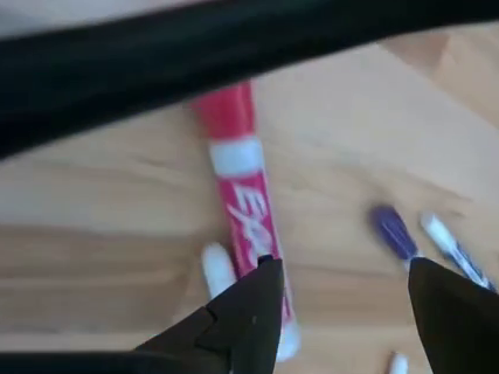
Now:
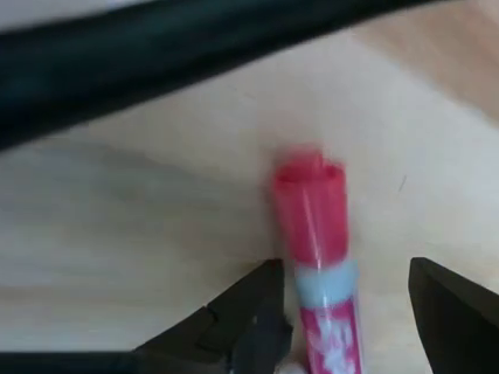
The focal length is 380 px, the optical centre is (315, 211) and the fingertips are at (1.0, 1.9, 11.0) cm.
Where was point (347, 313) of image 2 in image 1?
[260, 186]
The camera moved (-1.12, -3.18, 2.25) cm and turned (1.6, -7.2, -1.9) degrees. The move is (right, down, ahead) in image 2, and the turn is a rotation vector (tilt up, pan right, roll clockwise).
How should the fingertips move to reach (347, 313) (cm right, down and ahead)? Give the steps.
Match in image 1: (260, 186)
Lens distortion: small
Without the rotation = (260, 186) rotated by (-1.6, 7.2, 1.9) degrees = (309, 196)
Parallax in y = 196 - 313 = -117 px
Pixels from centre = 196 - 211 = -15 px
Depth = (focal length * move down - pixels from centre * move ahead) / parallax = (380 * (-3.18) - (-15) * 2.25) / (-117) = (-1208.4 - (-33.75)) / (-117) = -1174.65 / (-117) = 10.0 cm
Right of the camera = (x - centre x) * depth / focal length = (347 - 315) * 10.0 / 380 = 0.8 cm
Down from the camera = (y - centre y) * depth / focal length = (313 - 211) * 10.0 / 380 = 2.7 cm
Offset = (right, down, depth) - fingertips = (0.8, 2.7, 10.0) - (1.0, 1.9, 11.0) = (-0.2, 0.8, -1.0) cm
Between the fingers? yes
